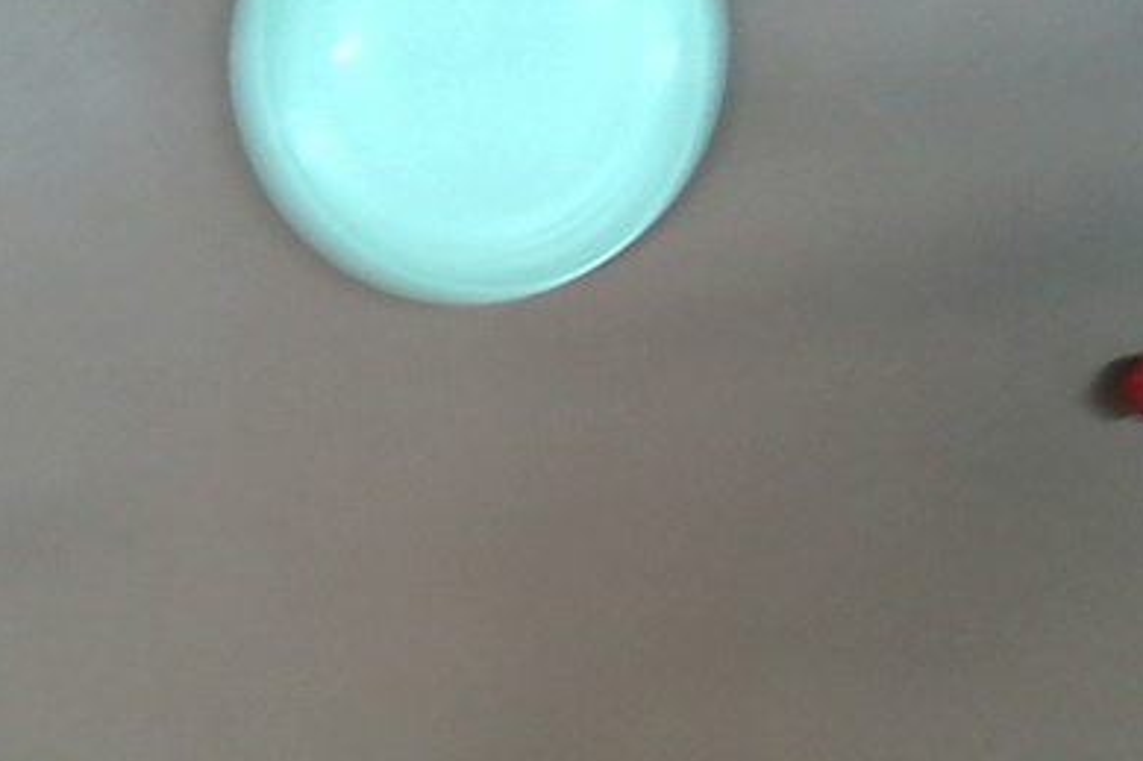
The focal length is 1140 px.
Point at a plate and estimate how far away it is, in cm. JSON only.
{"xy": [486, 39], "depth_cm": 49.2}
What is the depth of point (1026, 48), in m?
0.505
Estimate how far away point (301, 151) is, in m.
0.496
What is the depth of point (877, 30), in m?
0.500
